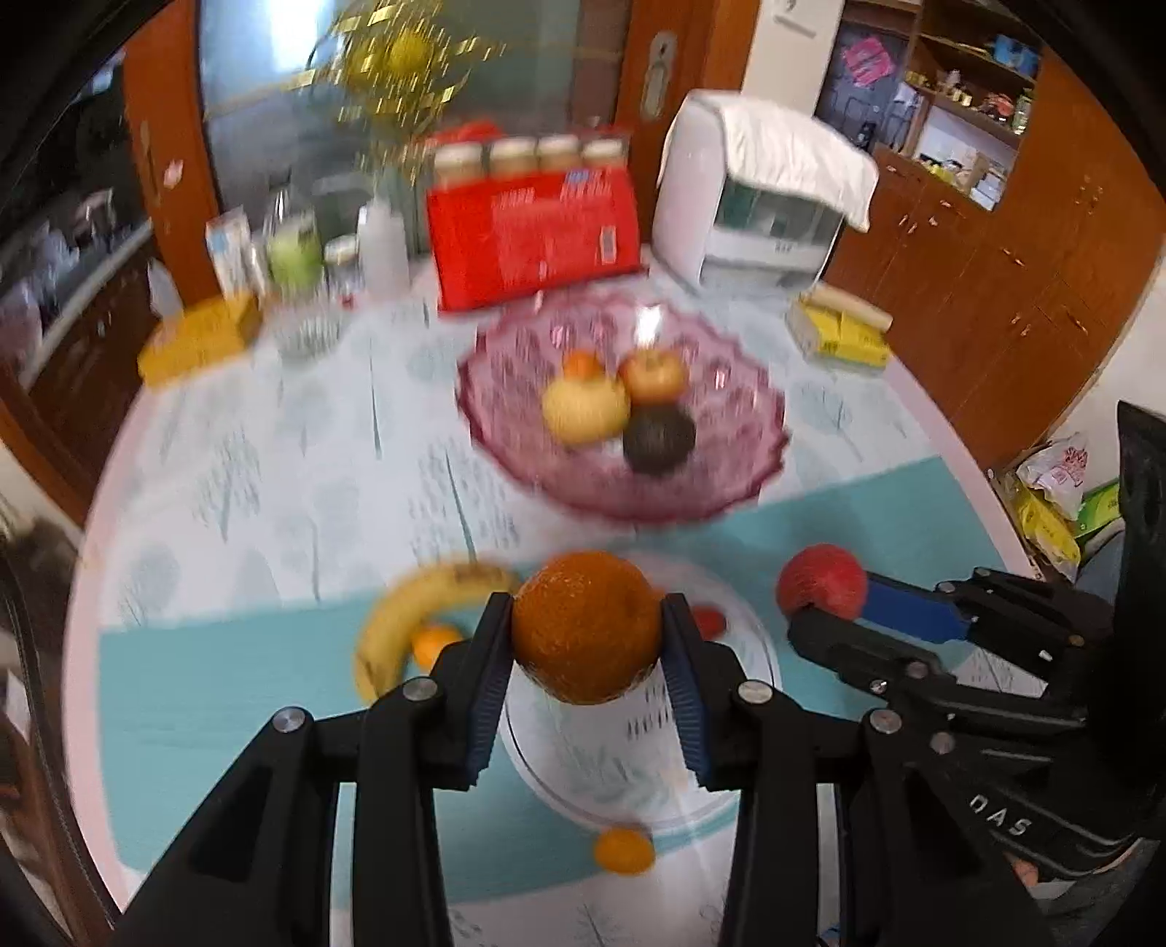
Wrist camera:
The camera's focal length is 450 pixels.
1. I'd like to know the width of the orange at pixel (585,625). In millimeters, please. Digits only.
37
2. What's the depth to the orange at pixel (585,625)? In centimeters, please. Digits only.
10
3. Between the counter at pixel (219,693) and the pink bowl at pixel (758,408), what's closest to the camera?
counter
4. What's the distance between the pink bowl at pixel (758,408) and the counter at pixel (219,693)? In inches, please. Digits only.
20
